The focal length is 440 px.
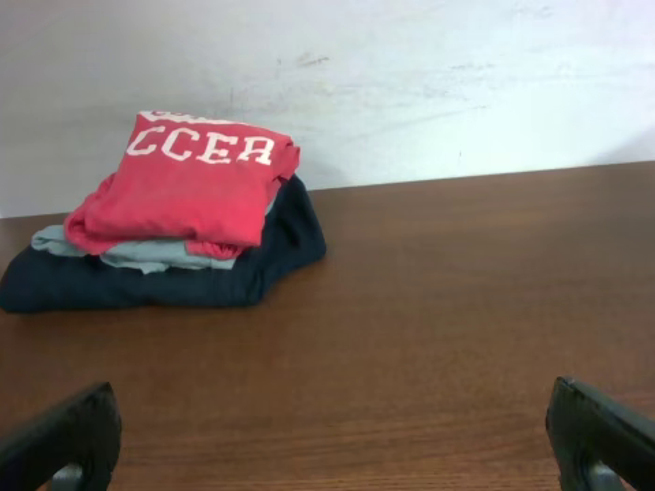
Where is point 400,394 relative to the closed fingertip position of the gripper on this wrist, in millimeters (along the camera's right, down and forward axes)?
(49, 69, 209)

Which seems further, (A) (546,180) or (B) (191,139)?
(A) (546,180)

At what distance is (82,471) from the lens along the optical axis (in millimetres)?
84

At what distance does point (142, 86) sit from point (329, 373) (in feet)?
1.49

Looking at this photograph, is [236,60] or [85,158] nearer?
[236,60]

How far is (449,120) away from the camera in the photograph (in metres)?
0.58

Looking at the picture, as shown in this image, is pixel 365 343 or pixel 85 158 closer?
pixel 365 343

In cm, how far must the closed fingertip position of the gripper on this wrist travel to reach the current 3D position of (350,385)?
23.3

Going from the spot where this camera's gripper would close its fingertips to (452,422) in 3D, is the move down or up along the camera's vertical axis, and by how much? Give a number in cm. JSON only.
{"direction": "down", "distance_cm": 8.0}

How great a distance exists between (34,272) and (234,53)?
33.2cm

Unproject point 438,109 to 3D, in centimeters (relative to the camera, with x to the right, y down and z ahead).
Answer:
(14.5, -17.6, 57.2)

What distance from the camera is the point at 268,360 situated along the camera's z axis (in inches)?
13.71

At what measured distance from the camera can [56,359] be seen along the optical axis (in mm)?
378

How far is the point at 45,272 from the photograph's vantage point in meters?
0.42

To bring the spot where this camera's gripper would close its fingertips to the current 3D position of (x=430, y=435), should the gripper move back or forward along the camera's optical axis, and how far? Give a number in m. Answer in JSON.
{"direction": "forward", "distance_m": 0.179}

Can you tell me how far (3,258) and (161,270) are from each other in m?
0.29

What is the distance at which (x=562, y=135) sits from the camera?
1.907ft

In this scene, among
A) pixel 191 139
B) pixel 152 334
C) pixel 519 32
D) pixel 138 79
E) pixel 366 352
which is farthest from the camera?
pixel 138 79

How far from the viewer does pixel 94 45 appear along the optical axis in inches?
21.74

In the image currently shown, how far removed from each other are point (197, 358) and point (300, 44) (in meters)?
0.39

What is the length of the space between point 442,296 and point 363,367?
108mm

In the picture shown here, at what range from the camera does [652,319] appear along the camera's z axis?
1.108 ft

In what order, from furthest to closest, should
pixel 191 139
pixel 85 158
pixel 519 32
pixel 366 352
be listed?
pixel 85 158 → pixel 519 32 → pixel 191 139 → pixel 366 352

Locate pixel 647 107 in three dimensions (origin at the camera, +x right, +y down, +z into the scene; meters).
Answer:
(0.413, -0.179, 0.557)

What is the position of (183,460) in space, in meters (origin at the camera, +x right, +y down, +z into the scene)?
(-0.091, 0.136, 0.280)

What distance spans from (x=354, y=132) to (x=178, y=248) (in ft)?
0.99

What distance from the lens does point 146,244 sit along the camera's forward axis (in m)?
0.40
